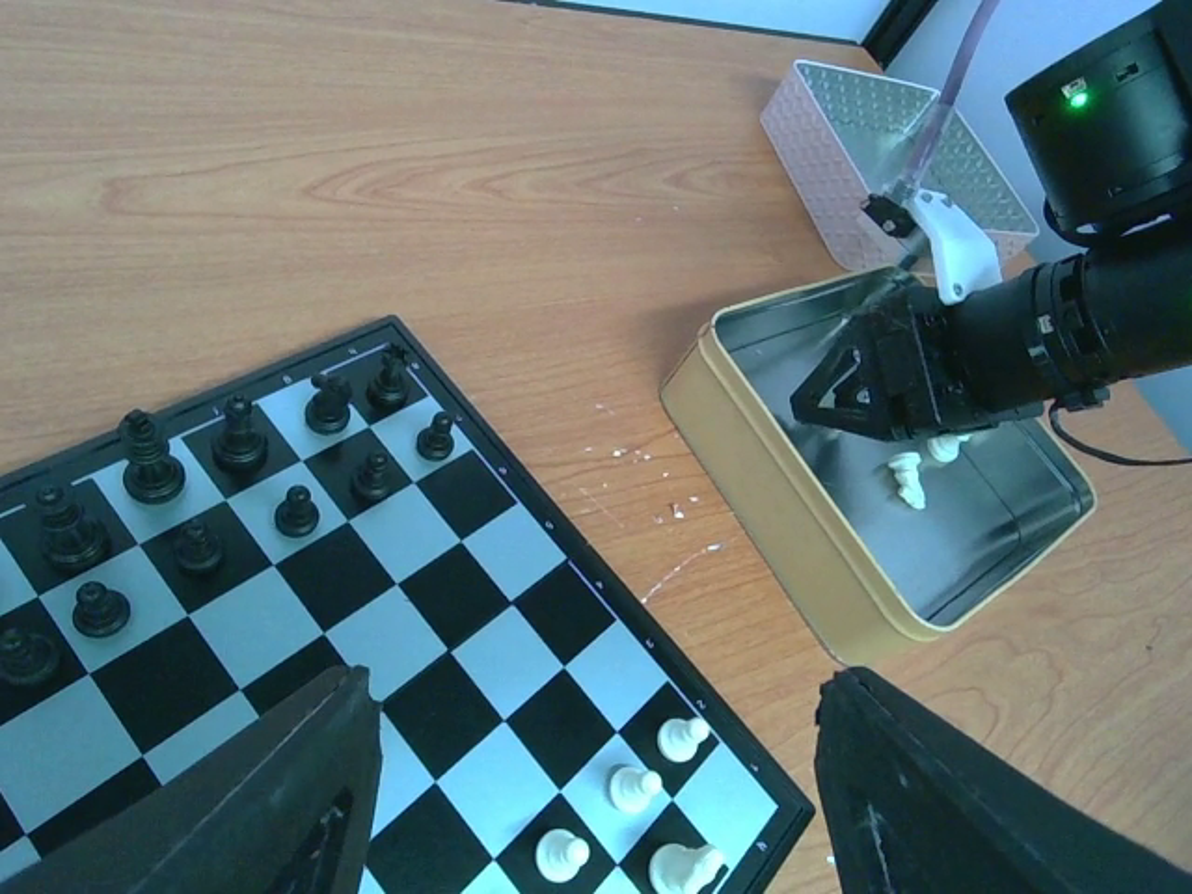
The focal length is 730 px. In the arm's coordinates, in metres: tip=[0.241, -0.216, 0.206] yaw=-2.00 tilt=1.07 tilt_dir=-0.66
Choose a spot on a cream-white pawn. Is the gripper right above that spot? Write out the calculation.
Cream-white pawn: pixel (561, 855)
Going straight down, the gripper lands at: (398, 844)
Gap right in the picture ≈ 0.051 m
Gap up in the picture ≈ -0.002 m
Picture right, in the arm's axes = (cos(yaw), sin(yaw)) = (cos(-2.00), sin(-2.00)) = (-0.416, -0.909)
Picture up, in the arm's axes = (-sin(yaw), cos(yaw)) = (0.909, -0.416)
Move = gap right × picture right + gap up × picture up = 0.051 × (-0.416, -0.909) + (-0.002) × (0.909, -0.416) = (-0.023, -0.046) m
Goal = tip + move = (0.241, -0.216) + (-0.023, -0.046) = (0.218, -0.262) m
Distance to move = √((-0.023)² + (-0.046)²) = 0.051 m
Lined up (within 0.02 m)? 0.051 ≥ 0.02, so no
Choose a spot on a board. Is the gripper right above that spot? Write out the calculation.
Board: pixel (524, 678)
Going straight down, the gripper lands at: (398, 844)
Gap right in the picture ≈ 0.039 m
Gap up in the picture ≈ 0.057 m
Picture right, in the arm's axes = (cos(yaw), sin(yaw)) = (cos(-2.00), sin(-2.00)) = (-0.416, -0.909)
Picture up, in the arm's axes = (-sin(yaw), cos(yaw)) = (0.909, -0.416)
Move = gap right × picture right + gap up × picture up = 0.039 × (-0.416, -0.909) + 0.057 × (0.909, -0.416) = (0.036, -0.059) m
Goal = tip + move = (0.241, -0.216) + (0.036, -0.059) = (0.277, -0.275) m
Distance to move = √(0.036² + (-0.059)²) = 0.069 m
Lined up (within 0.02 m)? 0.069 ≥ 0.02, so no
